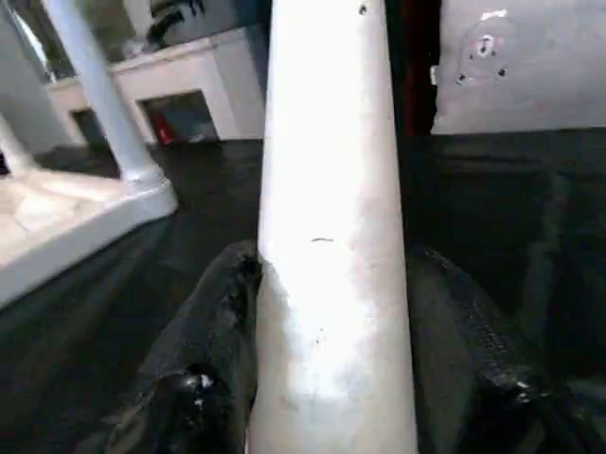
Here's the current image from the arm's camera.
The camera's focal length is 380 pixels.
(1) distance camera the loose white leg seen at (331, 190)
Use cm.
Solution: Roughly 9.7 cm.
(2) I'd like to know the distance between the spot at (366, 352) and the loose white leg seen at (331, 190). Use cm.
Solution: Somewhere around 4.1 cm.
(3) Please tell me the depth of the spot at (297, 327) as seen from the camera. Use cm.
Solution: Close to 8.8 cm.
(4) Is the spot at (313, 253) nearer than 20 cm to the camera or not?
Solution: Yes
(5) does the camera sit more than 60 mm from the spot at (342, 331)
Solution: Yes
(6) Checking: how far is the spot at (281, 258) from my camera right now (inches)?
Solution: It's about 3.8 in away.
